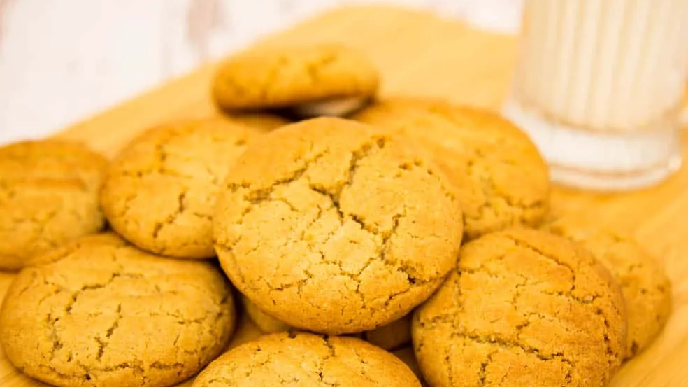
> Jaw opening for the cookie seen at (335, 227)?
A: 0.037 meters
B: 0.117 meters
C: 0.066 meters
C
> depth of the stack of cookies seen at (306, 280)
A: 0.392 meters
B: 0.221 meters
A
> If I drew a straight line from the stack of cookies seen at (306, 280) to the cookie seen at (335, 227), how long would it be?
0.018 meters
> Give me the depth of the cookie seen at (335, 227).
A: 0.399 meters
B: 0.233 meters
A
